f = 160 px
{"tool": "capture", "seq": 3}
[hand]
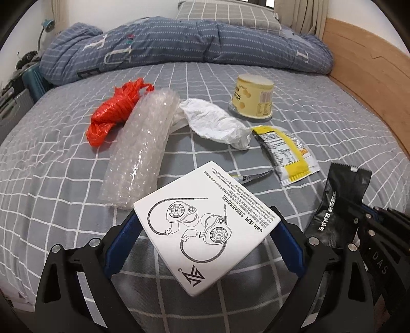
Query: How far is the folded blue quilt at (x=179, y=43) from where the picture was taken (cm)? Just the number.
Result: 51.6
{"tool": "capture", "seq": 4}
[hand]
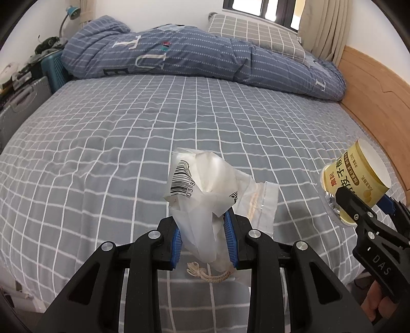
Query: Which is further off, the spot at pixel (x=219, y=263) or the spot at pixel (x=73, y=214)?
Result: spot at pixel (x=73, y=214)
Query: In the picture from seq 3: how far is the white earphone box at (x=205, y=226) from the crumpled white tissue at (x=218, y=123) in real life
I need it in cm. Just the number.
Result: 15.9
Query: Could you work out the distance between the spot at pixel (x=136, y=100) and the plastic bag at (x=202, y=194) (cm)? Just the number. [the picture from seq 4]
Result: 47.0
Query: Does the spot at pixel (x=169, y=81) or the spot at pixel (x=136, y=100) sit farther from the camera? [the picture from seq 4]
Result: spot at pixel (x=169, y=81)
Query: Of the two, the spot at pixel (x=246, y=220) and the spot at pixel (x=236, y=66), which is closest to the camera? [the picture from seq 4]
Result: spot at pixel (x=246, y=220)
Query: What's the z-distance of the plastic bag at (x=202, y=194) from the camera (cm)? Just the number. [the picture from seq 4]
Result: 9.3
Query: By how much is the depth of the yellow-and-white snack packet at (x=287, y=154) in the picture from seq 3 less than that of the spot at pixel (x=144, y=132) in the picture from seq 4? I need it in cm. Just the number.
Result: 12.7
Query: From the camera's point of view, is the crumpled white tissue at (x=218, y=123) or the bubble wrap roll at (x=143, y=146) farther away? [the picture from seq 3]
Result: crumpled white tissue
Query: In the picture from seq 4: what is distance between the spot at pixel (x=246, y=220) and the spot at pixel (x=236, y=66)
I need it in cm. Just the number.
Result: 72.8
